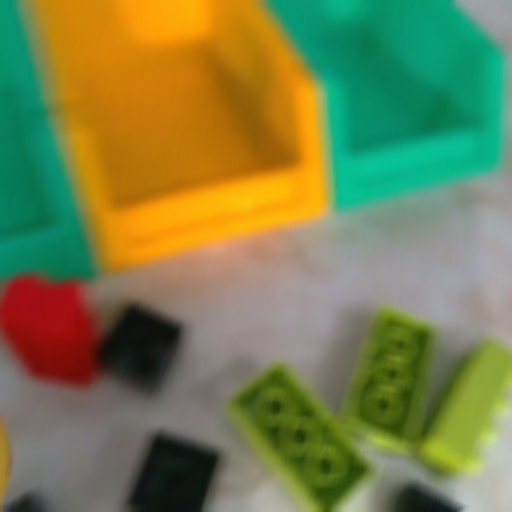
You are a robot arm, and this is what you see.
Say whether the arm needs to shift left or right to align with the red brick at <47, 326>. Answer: left
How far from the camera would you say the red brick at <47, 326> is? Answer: about 19.6 cm
